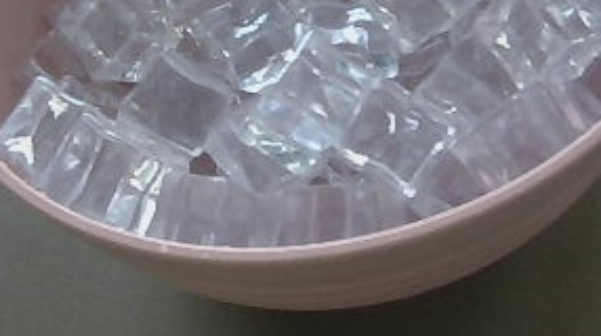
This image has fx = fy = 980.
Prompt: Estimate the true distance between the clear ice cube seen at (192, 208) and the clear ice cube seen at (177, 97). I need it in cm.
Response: ~3.3 cm

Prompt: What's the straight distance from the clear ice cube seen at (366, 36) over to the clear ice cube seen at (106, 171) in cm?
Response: ~7.8 cm

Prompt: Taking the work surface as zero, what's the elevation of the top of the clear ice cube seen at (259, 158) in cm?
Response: ~8.1 cm

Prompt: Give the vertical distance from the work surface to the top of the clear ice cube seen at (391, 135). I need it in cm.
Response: ~8.3 cm

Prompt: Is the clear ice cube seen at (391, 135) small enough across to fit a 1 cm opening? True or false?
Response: false

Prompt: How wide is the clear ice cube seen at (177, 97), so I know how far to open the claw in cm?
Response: ~2.0 cm

